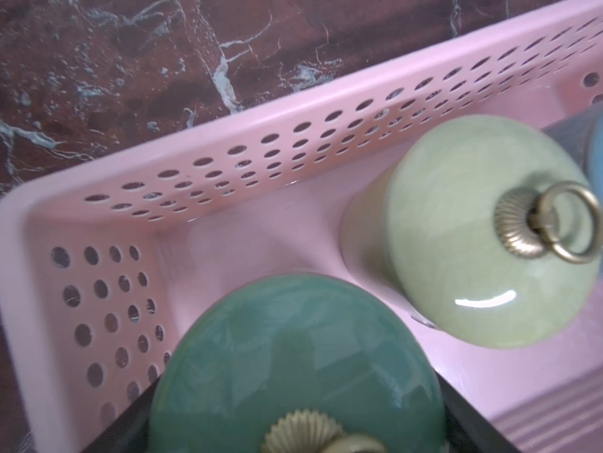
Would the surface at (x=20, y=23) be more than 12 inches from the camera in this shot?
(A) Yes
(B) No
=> (B)
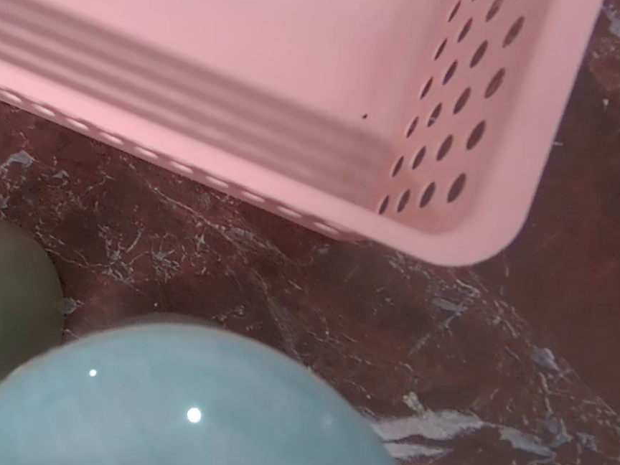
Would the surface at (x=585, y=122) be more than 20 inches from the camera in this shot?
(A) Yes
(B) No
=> (B)
